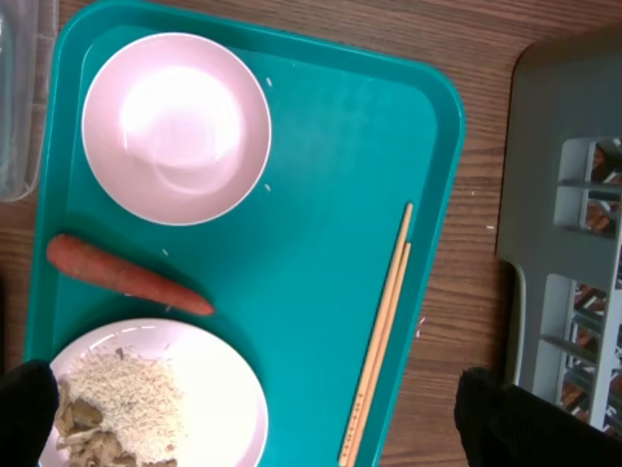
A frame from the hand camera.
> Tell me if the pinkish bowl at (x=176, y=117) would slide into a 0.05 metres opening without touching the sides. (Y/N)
N
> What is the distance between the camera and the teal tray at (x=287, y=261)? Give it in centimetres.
Around 34.0 centimetres.
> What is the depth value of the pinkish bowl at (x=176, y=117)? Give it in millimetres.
Maybe 307 millimetres.
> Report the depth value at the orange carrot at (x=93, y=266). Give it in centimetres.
The depth is 30.0 centimetres.
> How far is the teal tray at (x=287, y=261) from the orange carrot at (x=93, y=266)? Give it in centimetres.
14.6 centimetres
